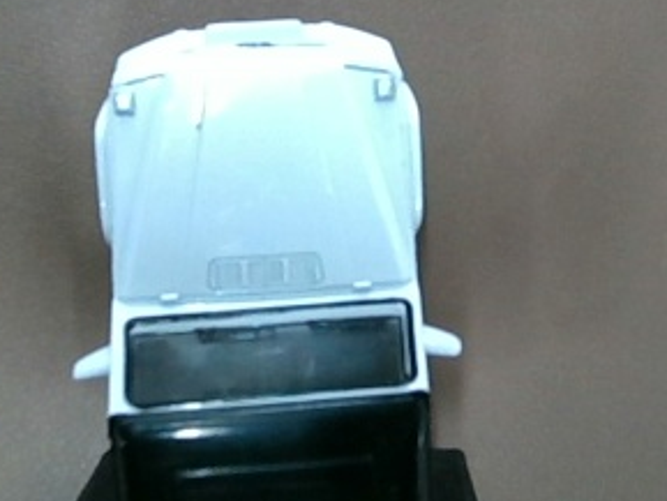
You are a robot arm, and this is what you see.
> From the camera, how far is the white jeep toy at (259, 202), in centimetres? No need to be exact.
13cm
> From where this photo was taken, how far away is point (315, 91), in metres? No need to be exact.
0.13m
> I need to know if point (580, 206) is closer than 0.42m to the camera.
yes
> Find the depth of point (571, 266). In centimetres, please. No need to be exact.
17cm
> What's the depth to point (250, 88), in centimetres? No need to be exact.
13cm
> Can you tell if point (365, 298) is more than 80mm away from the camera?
yes
